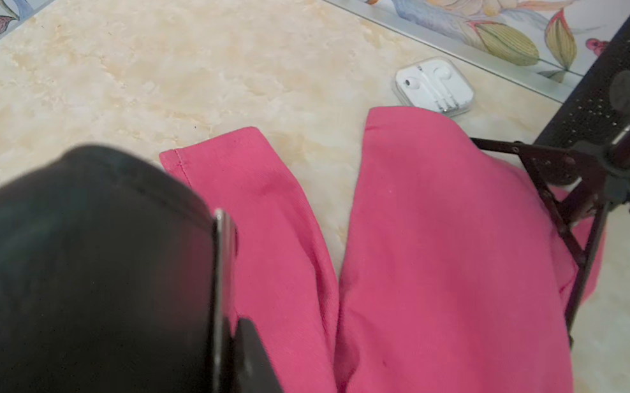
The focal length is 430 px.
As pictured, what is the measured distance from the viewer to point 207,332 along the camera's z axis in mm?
79

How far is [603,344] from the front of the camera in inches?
14.76

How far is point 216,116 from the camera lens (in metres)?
0.447

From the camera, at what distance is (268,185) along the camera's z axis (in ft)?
1.234

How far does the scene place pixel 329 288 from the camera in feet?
1.136

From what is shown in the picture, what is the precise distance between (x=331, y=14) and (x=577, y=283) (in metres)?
0.334

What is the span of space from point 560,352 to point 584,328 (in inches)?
2.62

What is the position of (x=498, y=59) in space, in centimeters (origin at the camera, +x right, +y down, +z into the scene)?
(18.4, -13.8, 49.6)

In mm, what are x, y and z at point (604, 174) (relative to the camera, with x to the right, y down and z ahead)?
(174, -18, 330)

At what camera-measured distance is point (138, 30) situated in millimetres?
504

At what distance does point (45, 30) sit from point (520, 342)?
594 mm

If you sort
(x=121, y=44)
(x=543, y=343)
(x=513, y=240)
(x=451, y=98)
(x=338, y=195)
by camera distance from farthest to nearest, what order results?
(x=121, y=44), (x=451, y=98), (x=338, y=195), (x=513, y=240), (x=543, y=343)

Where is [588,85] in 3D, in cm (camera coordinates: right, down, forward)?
(18.6, -7.8, 35.6)

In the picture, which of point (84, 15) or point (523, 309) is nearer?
point (523, 309)

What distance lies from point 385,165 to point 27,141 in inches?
15.06

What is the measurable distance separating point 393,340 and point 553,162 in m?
0.167

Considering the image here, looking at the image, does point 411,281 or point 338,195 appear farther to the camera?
point 338,195

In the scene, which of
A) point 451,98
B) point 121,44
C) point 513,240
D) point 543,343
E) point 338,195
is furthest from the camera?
point 121,44

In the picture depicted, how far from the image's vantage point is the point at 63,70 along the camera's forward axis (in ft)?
1.549

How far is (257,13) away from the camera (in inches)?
20.34

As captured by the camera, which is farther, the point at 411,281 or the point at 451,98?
the point at 451,98

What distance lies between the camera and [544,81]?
479mm

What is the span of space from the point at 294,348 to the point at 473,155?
0.199 m
